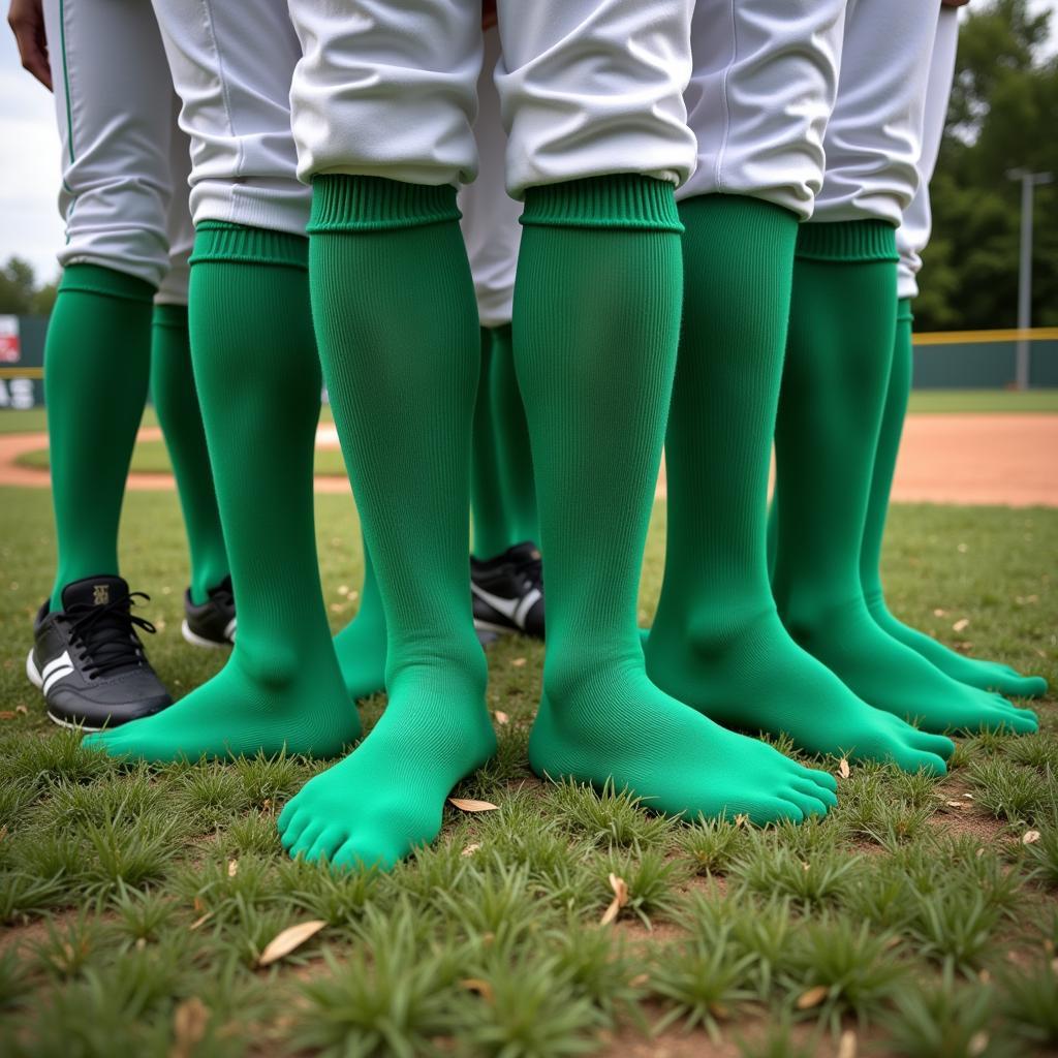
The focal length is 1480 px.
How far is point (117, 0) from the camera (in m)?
1.241
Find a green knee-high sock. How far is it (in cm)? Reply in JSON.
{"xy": [401, 503], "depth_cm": 101.3}
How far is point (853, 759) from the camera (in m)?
1.075
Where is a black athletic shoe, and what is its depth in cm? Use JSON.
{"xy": [94, 657], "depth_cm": 124.2}
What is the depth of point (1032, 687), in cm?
127.5
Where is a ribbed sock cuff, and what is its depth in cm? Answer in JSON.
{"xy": [604, 205], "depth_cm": 96.6}
